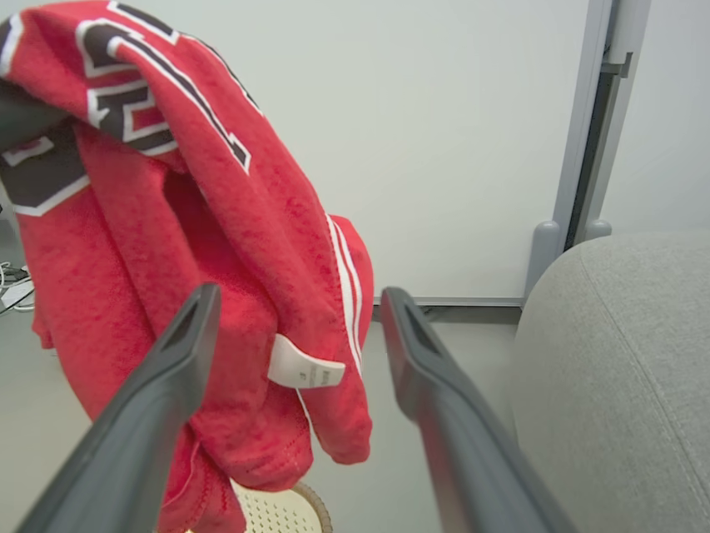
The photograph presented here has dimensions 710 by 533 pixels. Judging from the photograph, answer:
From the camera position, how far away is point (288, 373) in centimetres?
14.7

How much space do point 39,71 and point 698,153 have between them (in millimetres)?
832

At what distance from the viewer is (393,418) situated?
67.7 cm

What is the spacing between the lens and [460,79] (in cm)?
63.6

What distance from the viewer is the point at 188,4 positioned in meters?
0.604

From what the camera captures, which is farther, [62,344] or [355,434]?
[355,434]

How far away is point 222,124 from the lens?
12.1cm

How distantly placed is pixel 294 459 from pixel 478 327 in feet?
2.521

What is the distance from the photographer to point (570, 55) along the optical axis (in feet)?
2.000

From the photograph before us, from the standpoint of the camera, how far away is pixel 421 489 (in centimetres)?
57.3

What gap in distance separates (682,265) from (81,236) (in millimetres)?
467

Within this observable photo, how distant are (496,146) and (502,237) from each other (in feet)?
0.548

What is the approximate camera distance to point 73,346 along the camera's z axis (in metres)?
0.124

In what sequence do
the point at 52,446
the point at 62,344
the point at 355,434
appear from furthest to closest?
the point at 52,446 → the point at 355,434 → the point at 62,344

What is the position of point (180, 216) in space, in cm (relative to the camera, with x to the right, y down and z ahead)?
(-5.7, -1.6, 12.7)

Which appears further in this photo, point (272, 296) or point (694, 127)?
point (694, 127)

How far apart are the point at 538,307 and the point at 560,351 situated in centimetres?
9.1

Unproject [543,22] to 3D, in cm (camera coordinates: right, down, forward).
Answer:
(25.8, -33.6, 59.1)

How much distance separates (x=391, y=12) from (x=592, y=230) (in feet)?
1.587

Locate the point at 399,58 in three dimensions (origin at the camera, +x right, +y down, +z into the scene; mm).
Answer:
(65, -312, 627)

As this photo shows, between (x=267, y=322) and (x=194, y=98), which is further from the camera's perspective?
(x=267, y=322)

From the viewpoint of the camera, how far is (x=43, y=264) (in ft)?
0.383

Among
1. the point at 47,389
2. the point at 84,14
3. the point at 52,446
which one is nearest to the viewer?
the point at 84,14
